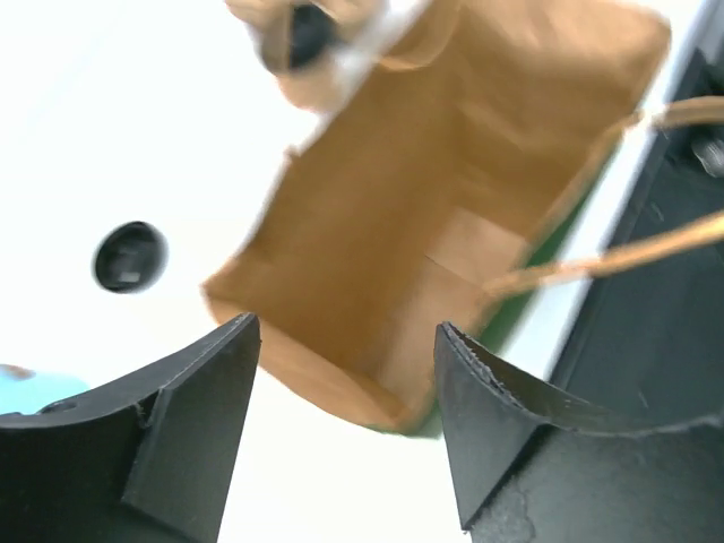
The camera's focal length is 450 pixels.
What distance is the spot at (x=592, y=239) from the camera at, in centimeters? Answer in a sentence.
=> The camera sees the spot at (x=592, y=239) at a depth of 44.2 cm.
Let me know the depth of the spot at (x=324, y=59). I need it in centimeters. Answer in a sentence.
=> In this image, the depth of the spot at (x=324, y=59) is roughly 45.7 cm.
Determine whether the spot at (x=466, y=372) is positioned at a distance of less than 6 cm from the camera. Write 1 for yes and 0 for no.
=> 0
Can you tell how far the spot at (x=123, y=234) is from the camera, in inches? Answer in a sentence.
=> The spot at (x=123, y=234) appears at a camera distance of 20.3 in.
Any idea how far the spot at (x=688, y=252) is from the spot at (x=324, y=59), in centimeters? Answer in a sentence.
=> As the crow flies, the spot at (x=688, y=252) to the spot at (x=324, y=59) is 40.8 cm.
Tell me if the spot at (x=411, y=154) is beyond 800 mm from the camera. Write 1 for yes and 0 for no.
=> 0
